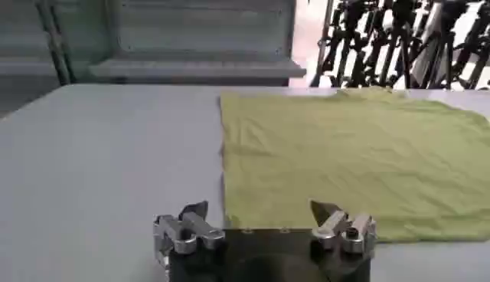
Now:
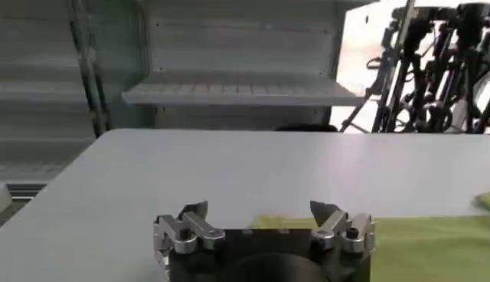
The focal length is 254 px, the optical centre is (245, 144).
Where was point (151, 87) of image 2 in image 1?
[118, 64]
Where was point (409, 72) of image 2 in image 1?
[351, 49]
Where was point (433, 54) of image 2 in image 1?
[366, 31]
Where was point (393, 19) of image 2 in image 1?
[340, 1]
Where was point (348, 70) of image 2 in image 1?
[303, 49]
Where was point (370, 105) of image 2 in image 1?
[325, 80]
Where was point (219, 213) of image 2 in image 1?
[134, 127]
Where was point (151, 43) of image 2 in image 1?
[119, 24]
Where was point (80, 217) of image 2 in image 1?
[37, 129]
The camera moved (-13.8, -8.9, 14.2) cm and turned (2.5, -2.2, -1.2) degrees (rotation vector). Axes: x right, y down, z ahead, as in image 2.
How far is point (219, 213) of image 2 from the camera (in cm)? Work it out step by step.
Same point in image 1: (134, 127)
Lens distortion: small
Without the rotation = (134, 127) rotated by (-2.5, 2.2, 1.2) degrees = (146, 136)
Shift in y = 136 - 213 = -77 px
Pixels from centre = 136 - 144 = -8 px
Depth = (focal length * move down - pixels from centre * move ahead) / shift = (254 * (-8.9) - (-8) * 14.2) / (-77) = (-2260.6 - (-113.6)) / (-77) = -2147 / (-77) = 27.9 cm
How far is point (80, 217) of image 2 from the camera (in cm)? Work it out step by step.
Same point in image 1: (37, 129)
Lens distortion: small
Without the rotation = (37, 129) rotated by (-2.5, 2.2, 1.2) degrees = (53, 136)
Shift in y = 136 - 217 = -81 px
Pixels from centre = 136 - 144 = -8 px
Depth = (focal length * move down - pixels from centre * move ahead) / shift = (254 * (-8.9) - (-8) * 14.2) / (-81) = (-2260.6 - (-113.6)) / (-81) = -2147 / (-81) = 26.5 cm
